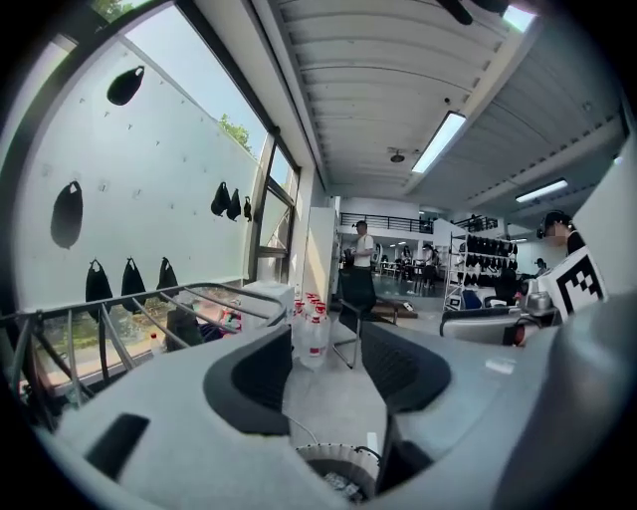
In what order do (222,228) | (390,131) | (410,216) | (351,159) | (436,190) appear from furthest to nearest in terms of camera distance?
(410,216) > (436,190) > (351,159) > (390,131) > (222,228)

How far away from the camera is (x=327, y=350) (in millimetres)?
1539

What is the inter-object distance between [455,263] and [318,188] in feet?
12.377

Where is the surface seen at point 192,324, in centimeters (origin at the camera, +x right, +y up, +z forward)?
(-67.0, -37.3, 58.4)

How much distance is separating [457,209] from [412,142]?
2.400 m

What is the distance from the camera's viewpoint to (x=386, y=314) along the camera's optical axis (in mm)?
2681

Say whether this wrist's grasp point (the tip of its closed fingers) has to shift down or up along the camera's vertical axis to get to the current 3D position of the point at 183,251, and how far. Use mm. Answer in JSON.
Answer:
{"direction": "up", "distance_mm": 55}

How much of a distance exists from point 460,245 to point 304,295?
370.4 cm

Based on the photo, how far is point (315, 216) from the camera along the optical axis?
232.6 centimetres

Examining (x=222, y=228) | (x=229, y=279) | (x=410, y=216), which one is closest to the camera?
(x=222, y=228)

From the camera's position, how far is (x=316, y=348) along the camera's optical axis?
48.02 inches

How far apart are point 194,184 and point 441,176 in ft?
12.314

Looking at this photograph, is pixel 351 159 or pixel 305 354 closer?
pixel 305 354

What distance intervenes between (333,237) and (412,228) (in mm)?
3133

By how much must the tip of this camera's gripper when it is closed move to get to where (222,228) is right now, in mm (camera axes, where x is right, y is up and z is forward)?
(-832, 244, 981)

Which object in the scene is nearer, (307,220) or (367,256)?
(307,220)

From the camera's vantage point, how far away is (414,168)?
1.902m

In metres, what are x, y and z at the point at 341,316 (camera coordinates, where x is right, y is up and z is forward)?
(0.207, -0.708, 1.564)

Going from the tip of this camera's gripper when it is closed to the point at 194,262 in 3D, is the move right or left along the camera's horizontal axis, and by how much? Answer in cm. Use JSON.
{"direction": "left", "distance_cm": 89.4}

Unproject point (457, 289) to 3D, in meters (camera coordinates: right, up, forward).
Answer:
(3.191, -0.895, 2.812)

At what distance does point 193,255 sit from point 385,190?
368.0cm

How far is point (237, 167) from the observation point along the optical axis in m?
1.128

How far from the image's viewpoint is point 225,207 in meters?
1.069

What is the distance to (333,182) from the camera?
11.523 ft

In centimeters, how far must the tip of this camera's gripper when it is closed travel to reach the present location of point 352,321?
153.1

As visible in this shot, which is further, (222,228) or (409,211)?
(409,211)

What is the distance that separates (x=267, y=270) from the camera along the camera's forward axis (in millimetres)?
2091
